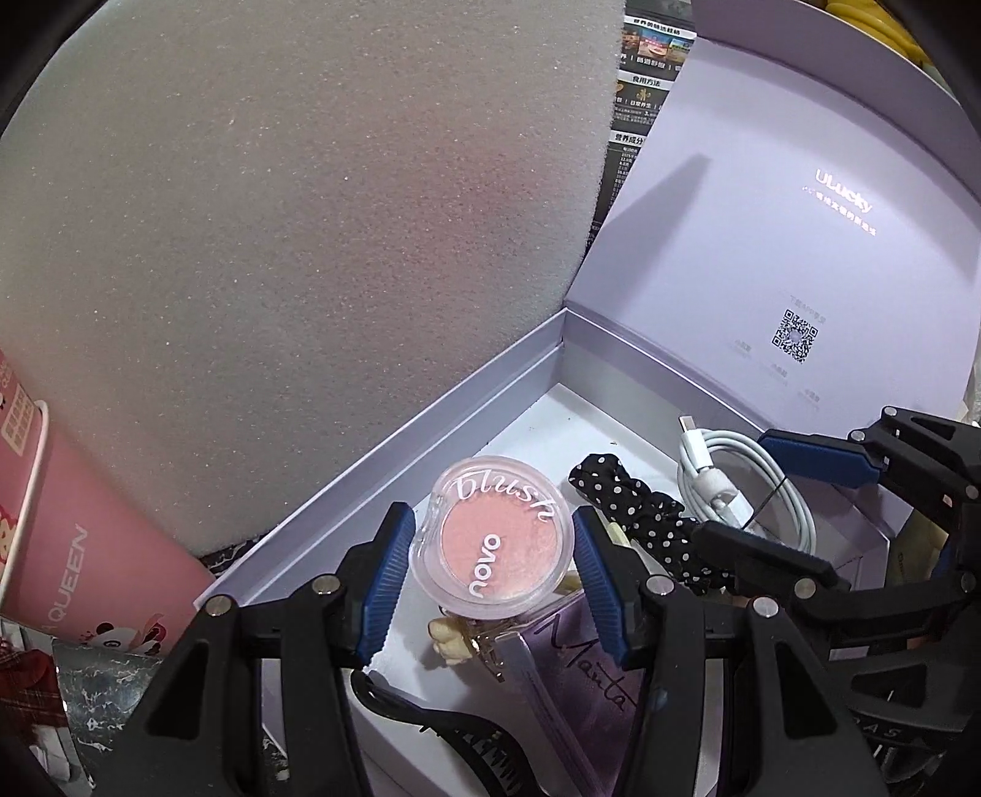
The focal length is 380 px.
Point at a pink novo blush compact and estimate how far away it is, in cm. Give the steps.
Location: (492, 549)
Edges: (426, 516), (568, 566)
Size in the image = √((568 − 426)² + (566 − 516)²) = 151 px
Real size ≈ 4.8 cm
Distance from the camera = focal length × real size ÷ size in the image = 380 × 4.8 ÷ 151 = 12.1 cm
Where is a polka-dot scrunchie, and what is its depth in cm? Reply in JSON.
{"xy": [652, 521], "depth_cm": 15.0}
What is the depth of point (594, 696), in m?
0.094
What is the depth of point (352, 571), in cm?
8.4
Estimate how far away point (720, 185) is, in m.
0.135
